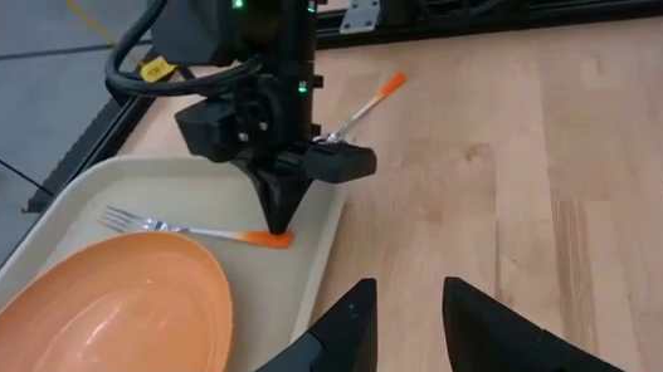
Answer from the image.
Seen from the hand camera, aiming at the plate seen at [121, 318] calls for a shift down.
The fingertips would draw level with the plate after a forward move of 23 cm.
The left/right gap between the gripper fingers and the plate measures 25 cm left.
